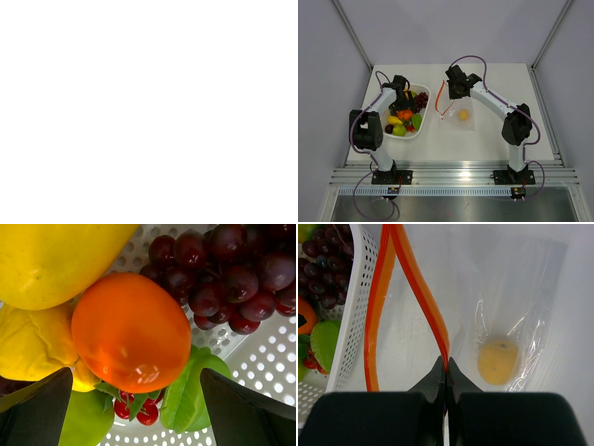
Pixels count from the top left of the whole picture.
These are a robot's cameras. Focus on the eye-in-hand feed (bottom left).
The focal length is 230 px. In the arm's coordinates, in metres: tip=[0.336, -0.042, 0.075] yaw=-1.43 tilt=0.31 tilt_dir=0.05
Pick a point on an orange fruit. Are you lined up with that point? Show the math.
Orange fruit: at (128, 331)
Going straight down, the gripper lands at: (137, 375)
Offset right in the image ≈ -0.005 m
Offset up in the image ≈ 0.033 m
Image right, in the arm's axes = (cos(yaw), sin(yaw)) = (cos(-1.43), sin(-1.43)) = (0.140, -0.990)
Image up, in the arm's axes = (-sin(yaw), cos(yaw)) = (0.990, 0.140)
Move = offset right × image right + offset up × image up = -0.005 × (0.140, -0.990) + 0.033 × (0.990, 0.140) = (0.032, 0.010) m
Goal = tip + move = (0.336, -0.042) + (0.032, 0.010) = (0.368, -0.032) m
Length of the move = √(0.032² + 0.010²) = 0.034 m
Lined up (within 0.02 m)? 0.034 ≥ 0.02, so no
